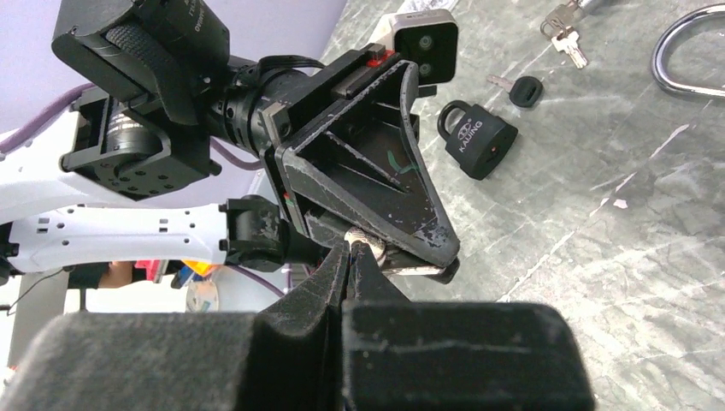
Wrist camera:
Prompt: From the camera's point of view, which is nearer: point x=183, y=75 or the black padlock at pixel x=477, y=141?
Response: point x=183, y=75

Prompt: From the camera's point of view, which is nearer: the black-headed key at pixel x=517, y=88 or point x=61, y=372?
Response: point x=61, y=372

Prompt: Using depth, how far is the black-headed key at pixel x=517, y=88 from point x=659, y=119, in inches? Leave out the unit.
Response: 4.4

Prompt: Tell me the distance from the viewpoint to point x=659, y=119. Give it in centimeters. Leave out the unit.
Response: 25.0

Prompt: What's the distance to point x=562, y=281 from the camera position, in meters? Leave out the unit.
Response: 0.285

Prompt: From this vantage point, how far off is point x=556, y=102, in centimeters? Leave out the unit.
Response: 30.8

